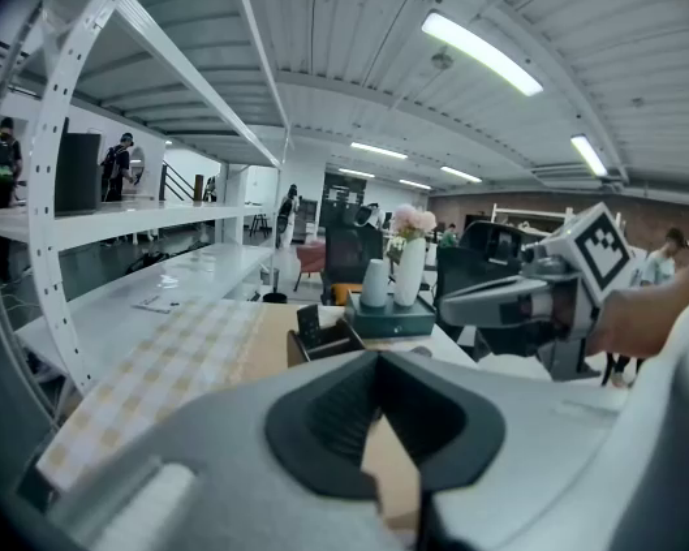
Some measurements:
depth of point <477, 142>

Roughly 234 centimetres.

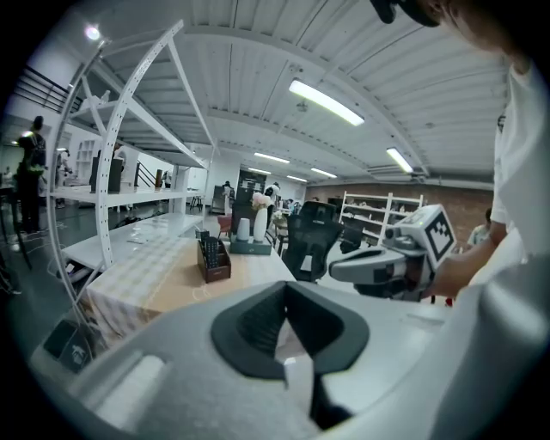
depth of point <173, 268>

Roughly 43 centimetres.

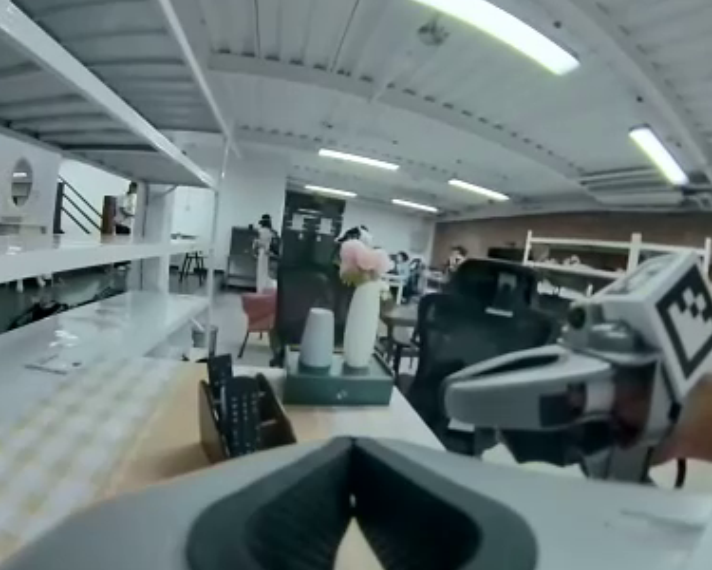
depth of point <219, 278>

Roughly 493 centimetres.

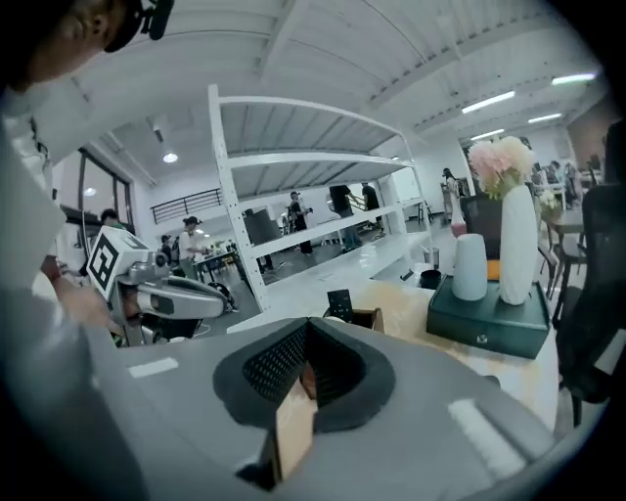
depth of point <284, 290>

Roughly 101 centimetres.

